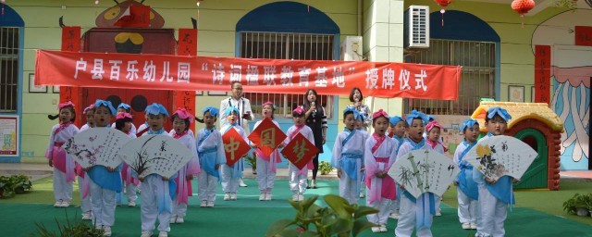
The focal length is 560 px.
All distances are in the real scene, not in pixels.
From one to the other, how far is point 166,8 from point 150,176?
6914 mm

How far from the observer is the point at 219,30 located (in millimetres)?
11461

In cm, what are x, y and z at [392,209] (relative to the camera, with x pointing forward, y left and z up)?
(672, -116, -110)

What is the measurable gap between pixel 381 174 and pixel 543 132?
4.55 meters

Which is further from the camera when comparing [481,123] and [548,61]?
[548,61]

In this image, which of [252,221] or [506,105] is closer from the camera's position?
[252,221]

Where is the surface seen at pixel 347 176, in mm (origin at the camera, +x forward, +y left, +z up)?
(6305, -580, -653)

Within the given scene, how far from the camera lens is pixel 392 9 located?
10.7 metres

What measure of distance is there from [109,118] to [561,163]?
397 inches

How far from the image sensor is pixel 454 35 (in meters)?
11.9

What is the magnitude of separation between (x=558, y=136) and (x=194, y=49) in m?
6.93

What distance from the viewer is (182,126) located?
19.7 feet

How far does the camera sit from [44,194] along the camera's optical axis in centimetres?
783

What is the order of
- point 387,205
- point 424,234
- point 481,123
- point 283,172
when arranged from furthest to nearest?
point 283,172, point 481,123, point 387,205, point 424,234

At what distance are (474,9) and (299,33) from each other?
384 cm

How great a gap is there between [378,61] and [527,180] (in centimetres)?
341

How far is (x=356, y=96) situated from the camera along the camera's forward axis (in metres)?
8.21

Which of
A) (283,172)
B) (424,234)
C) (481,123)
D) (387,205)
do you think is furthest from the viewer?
(283,172)

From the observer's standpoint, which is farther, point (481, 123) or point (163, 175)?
point (481, 123)

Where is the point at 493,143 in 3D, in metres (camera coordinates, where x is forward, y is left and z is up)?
(5.09, -1.80, -0.22)

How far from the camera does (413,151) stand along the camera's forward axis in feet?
15.9

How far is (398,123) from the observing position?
598 cm

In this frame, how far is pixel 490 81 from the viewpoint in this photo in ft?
40.3
